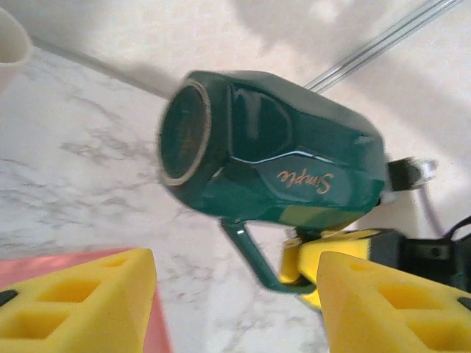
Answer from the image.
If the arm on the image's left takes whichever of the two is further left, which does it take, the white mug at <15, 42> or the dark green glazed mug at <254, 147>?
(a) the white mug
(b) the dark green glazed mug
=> a
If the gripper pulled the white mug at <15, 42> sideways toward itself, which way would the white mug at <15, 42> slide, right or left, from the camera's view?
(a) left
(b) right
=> b
